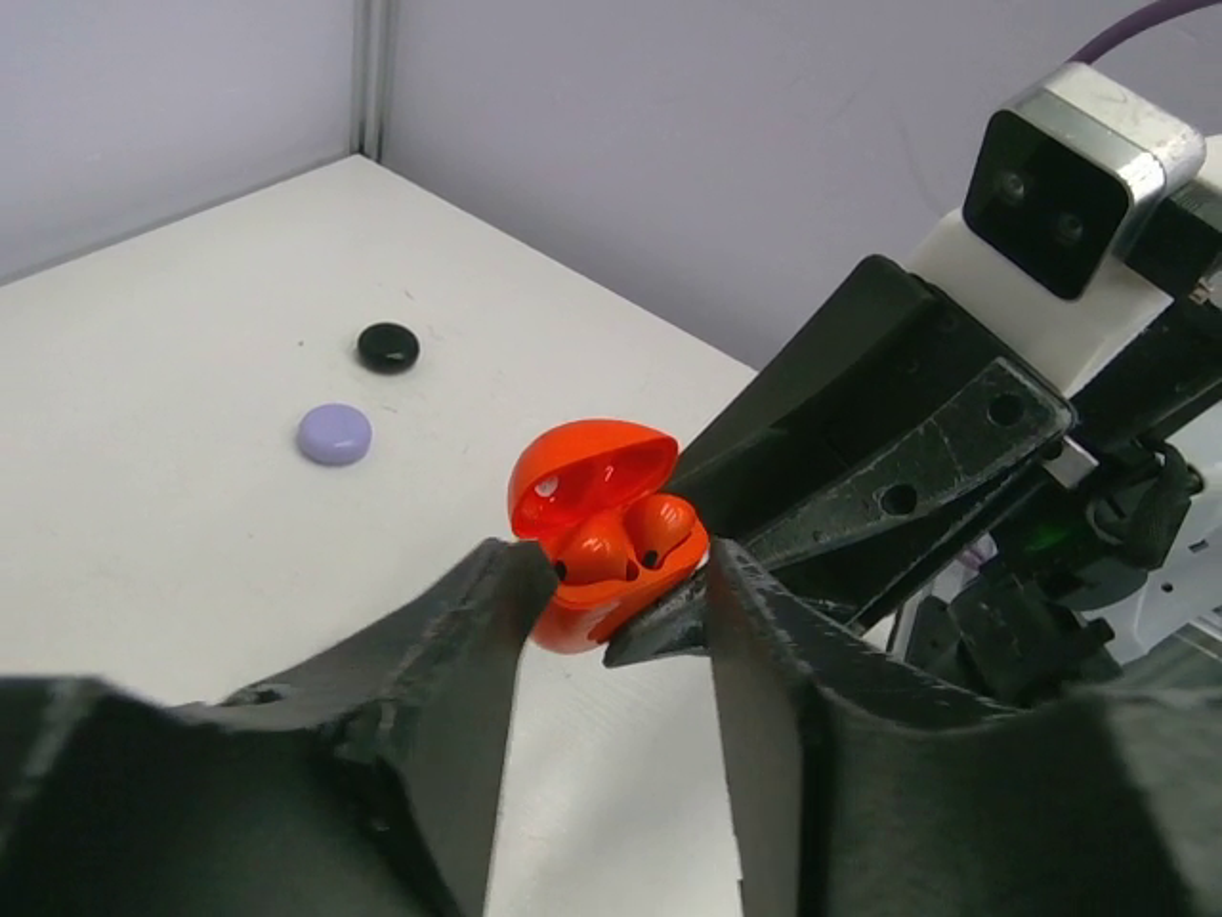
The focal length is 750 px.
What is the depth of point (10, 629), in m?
0.395
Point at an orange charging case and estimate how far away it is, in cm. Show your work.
Location: (587, 478)
Edges: (587, 421), (627, 619)
Size in pixels = sqrt((627 - 587)^2 + (619 - 421)^2) = 202 px
True size ≈ 4.5 cm
Distance = focal length * true size / size in pixels = 750 * 4.5 / 202 = 16.7 cm
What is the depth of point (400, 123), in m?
0.825
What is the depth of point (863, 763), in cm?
5.6
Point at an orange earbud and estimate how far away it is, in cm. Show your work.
Location: (659, 520)
Edges: (635, 547), (681, 499)
Size in pixels = sqrt((681 - 635)^2 + (547 - 499)^2) = 66 px
True size ≈ 1.6 cm
Distance = focal length * true size / size in pixels = 750 * 1.6 / 66 = 18.2 cm
